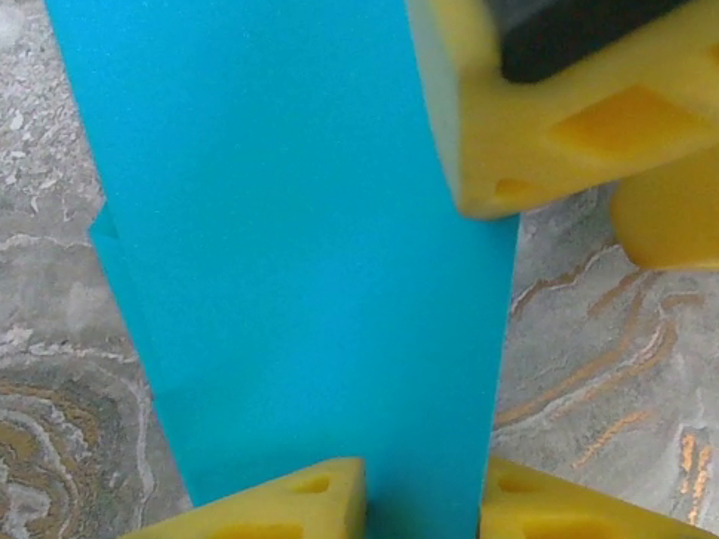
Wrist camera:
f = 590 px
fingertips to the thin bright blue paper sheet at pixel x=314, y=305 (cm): 3.6
